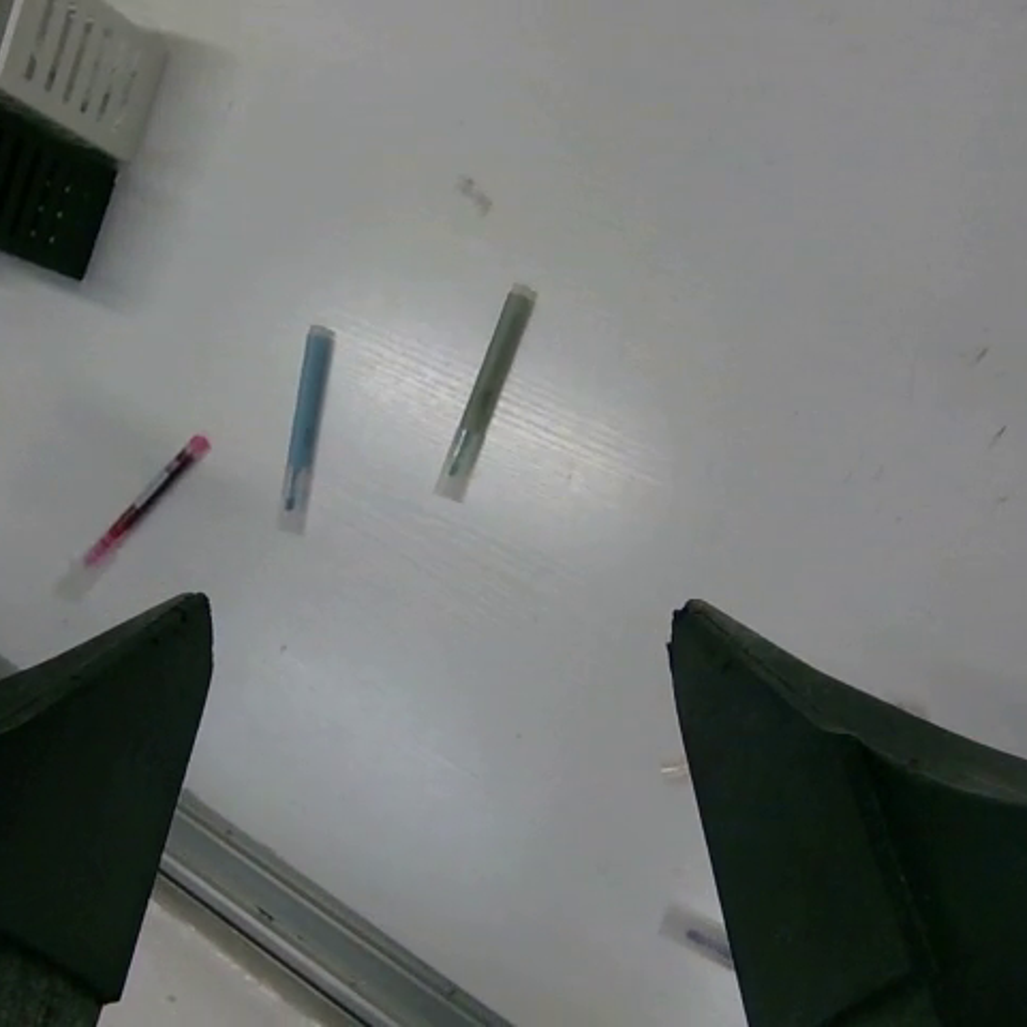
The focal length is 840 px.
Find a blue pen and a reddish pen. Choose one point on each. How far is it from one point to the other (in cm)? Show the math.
Blue pen: pixel (319, 343), depth ≈ 47.8 cm
Reddish pen: pixel (197, 448), depth ≈ 50.6 cm
Gap across the image ≈ 9.7 cm
Depth gap = 50.6 − 47.8 = 2.8 cm
Straight-line distance = √(gap across the image² + depth gap²) = √(9.7² + 2.8²) = 10.1 cm
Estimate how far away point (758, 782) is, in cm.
10.4
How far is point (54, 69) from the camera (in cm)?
46.0
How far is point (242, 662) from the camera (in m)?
0.493
